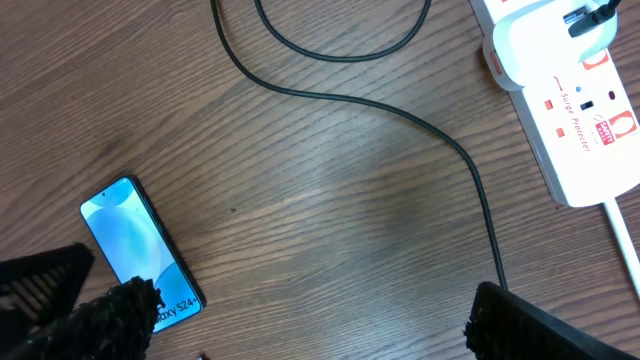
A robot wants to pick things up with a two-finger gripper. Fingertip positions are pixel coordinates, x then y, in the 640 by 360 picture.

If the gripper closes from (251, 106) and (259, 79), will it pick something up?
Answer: No

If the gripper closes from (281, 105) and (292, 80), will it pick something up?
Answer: Yes

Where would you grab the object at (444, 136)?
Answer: [[308, 115], [316, 77]]

